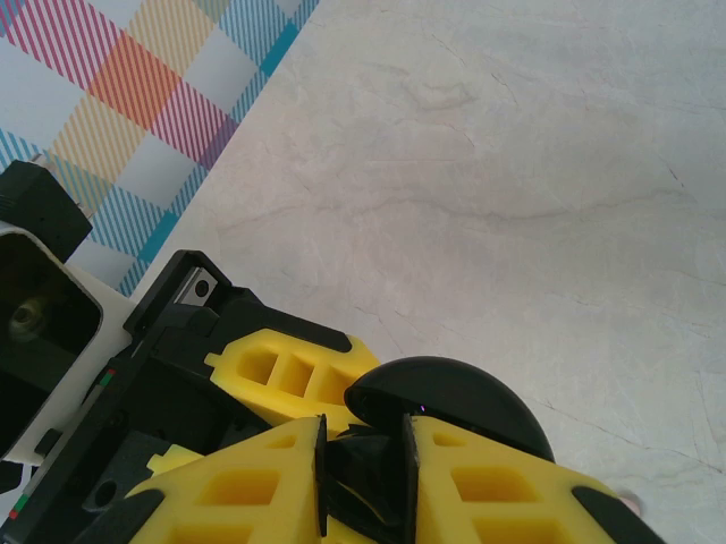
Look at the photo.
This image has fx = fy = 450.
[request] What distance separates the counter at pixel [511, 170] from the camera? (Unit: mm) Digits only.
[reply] 395
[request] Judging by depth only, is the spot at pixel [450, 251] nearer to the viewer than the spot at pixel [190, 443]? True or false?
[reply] False
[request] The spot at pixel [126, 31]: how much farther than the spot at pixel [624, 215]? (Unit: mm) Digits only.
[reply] 209
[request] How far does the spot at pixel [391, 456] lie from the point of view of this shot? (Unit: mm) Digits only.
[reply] 88
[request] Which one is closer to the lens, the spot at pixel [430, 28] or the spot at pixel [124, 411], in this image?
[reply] spot at pixel [124, 411]
